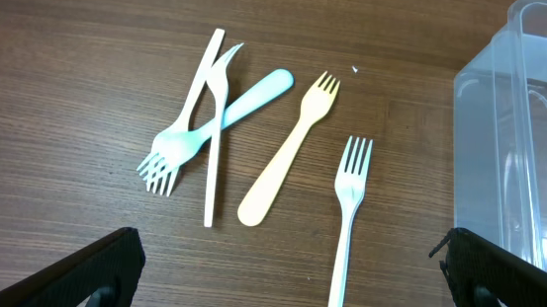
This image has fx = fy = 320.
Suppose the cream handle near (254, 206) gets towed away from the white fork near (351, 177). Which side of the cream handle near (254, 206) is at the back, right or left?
right

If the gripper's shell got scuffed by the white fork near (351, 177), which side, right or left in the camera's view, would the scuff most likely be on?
right

